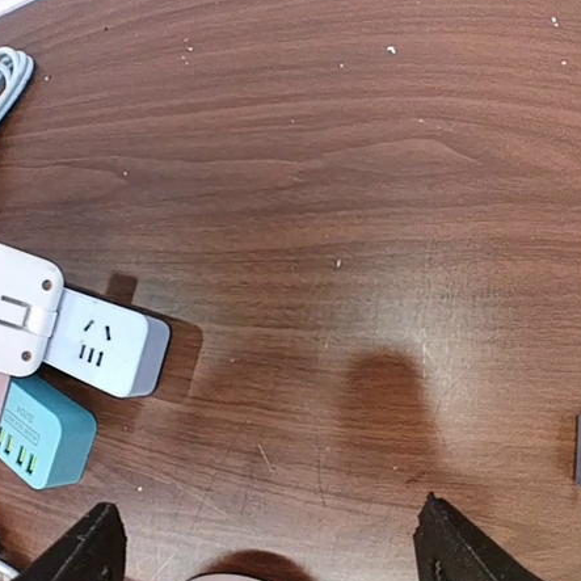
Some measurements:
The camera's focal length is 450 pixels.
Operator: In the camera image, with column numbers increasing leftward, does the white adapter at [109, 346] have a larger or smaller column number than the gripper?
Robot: larger
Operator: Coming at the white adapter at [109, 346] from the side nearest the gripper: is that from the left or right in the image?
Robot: right
